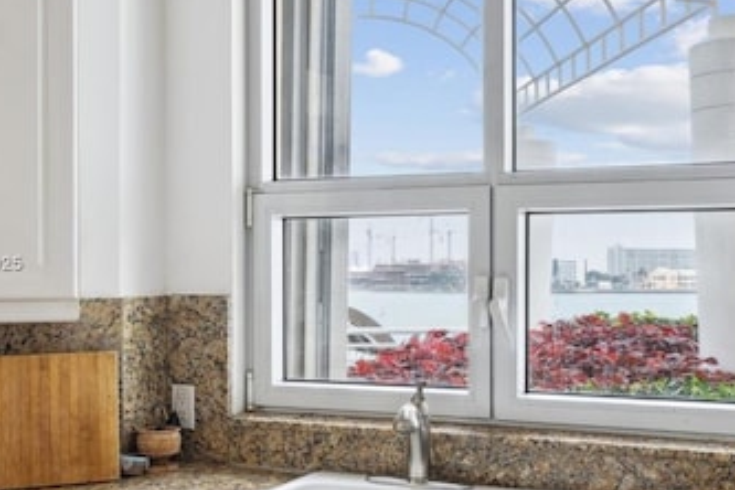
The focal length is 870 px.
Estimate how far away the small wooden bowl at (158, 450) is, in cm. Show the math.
Opposite edges: (135, 444), (182, 444)
True size ≈ 11.8 cm
Apparent size = 182 − 135 = 47 px
Depth = focal length × true size / apparent size = 870 × 11.8 / 47 = 218.4 cm
